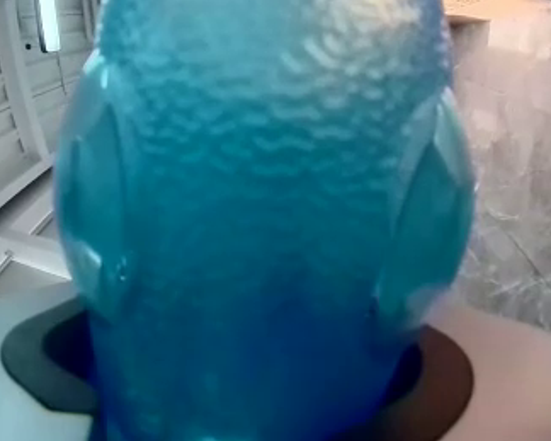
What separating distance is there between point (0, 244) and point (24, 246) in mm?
229

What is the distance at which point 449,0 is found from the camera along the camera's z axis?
1.896ft

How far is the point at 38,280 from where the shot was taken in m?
1.251

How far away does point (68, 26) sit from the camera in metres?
1.525

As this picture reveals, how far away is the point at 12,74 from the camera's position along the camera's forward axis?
1074mm

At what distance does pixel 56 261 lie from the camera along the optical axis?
1258mm

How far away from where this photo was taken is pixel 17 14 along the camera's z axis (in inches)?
36.76

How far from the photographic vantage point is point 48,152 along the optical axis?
1592 mm

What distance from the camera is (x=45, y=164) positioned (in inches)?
62.26

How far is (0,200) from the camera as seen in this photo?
3.979 feet

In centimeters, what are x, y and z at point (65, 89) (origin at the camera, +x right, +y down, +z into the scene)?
(-202.1, -117.2, 176.2)

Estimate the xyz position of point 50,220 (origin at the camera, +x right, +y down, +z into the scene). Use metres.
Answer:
(-1.744, 0.100, 1.608)

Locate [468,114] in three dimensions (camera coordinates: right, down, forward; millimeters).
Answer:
(820, -383, 915)
